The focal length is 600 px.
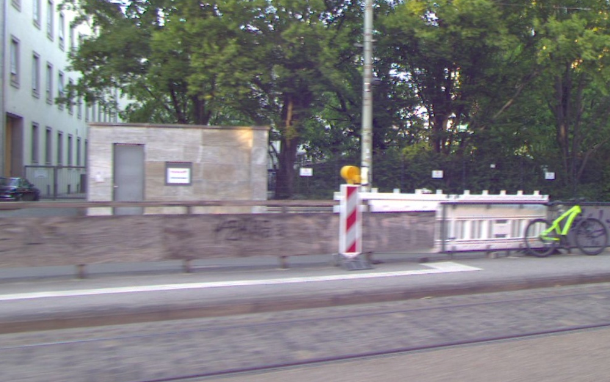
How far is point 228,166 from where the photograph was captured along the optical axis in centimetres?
2057

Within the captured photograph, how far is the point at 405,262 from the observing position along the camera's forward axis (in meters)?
9.13

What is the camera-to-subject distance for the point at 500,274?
8230 mm

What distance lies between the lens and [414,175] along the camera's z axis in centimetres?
2248

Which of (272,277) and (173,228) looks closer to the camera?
(272,277)

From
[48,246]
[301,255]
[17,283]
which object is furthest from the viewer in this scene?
[301,255]

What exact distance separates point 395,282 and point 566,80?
72.0 ft

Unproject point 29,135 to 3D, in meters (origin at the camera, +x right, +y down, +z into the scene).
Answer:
(-16.74, -3.23, 38.01)

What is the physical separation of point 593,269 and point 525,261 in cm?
99

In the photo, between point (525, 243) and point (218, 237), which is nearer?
point (218, 237)

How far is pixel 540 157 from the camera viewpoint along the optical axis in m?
24.4

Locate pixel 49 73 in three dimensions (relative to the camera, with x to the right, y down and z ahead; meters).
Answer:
(-17.40, -7.76, 42.46)

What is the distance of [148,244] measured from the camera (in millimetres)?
8555

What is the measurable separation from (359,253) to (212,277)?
2534mm

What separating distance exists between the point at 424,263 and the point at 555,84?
1757 cm

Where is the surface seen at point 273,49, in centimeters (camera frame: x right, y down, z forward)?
(-101, -457, 2017)

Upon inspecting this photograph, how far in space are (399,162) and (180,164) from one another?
7.86 metres

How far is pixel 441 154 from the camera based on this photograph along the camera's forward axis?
22.5 m

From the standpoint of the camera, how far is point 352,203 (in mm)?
9531

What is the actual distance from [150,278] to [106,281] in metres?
0.54

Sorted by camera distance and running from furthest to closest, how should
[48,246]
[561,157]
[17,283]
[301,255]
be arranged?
[561,157] > [301,255] > [48,246] > [17,283]

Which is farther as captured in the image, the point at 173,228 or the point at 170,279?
the point at 173,228

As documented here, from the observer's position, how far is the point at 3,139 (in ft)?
117
